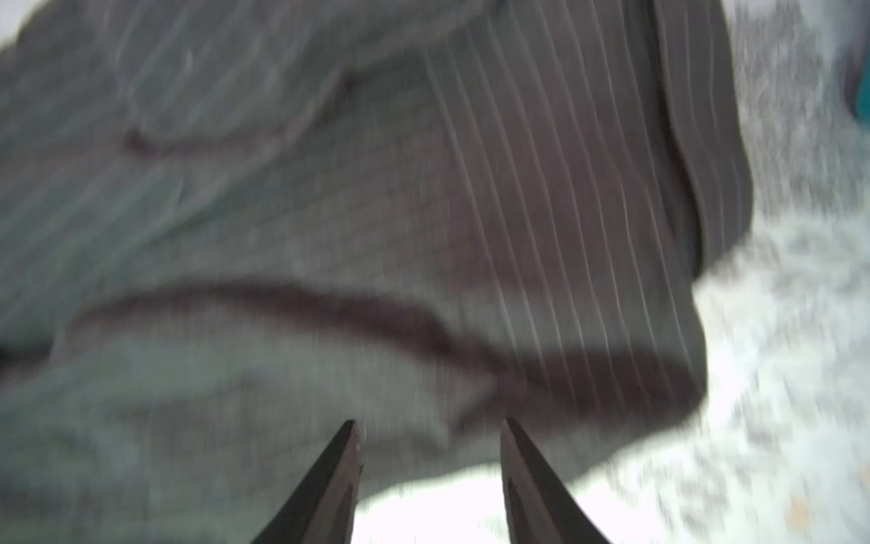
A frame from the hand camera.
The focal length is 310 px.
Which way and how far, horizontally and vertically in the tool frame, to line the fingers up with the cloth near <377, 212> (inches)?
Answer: Left: 1.1 in; up: 1.4 in.
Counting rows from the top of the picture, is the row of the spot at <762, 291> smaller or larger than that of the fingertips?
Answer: Smaller.
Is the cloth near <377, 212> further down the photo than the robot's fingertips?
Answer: No.
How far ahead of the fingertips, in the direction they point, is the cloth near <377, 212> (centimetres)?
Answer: 10.1 cm.
